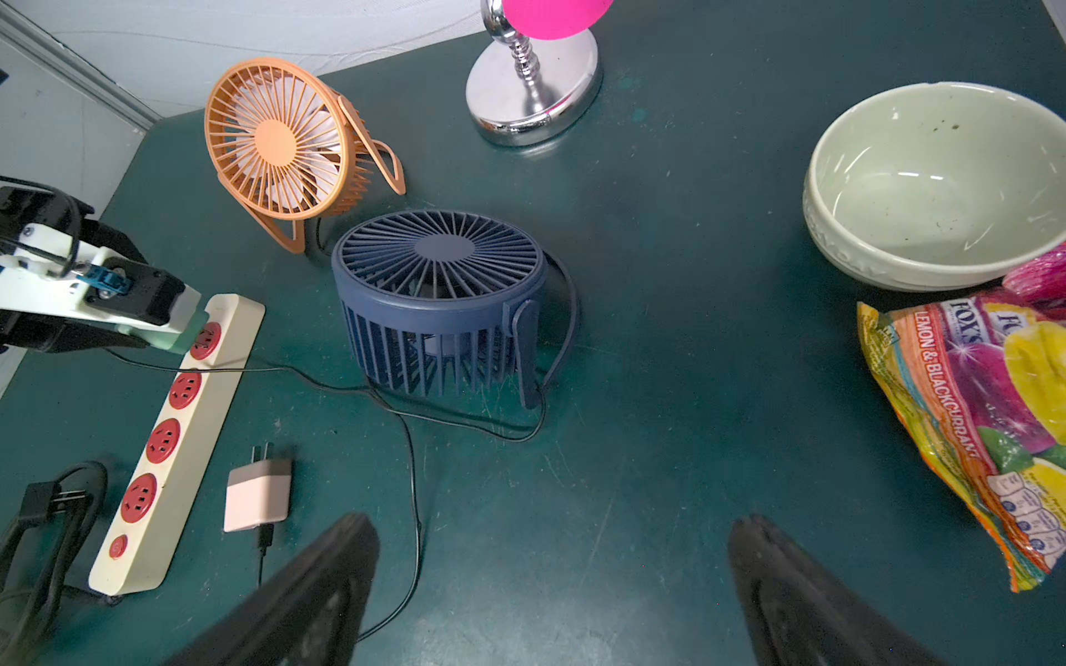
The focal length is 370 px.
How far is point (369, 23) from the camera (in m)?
0.496
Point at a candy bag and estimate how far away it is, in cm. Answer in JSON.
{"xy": [981, 403], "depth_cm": 17.0}
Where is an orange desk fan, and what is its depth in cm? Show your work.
Position in the image: (277, 144)
Endpoints: (237, 200), (350, 102)
Size in the image = √((350 − 237)² + (200 − 102)²) = 150 px
True size ≈ 14.0 cm
Depth = focal length × true size ÷ size in the image = 370 × 14.0 ÷ 150 = 34.5 cm
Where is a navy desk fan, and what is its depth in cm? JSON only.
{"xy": [438, 301], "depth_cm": 19.6}
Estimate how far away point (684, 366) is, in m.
0.265
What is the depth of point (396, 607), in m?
0.263
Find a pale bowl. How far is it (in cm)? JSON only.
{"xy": [924, 191], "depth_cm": 24.1}
